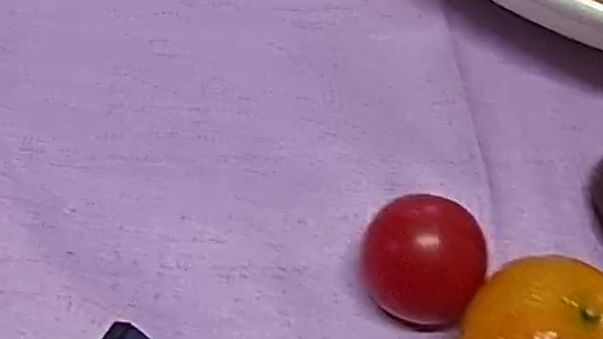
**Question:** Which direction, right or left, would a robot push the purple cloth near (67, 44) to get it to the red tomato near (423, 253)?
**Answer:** Right

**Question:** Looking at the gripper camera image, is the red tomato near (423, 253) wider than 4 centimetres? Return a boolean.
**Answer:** False

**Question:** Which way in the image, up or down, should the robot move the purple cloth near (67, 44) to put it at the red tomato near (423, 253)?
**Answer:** Down

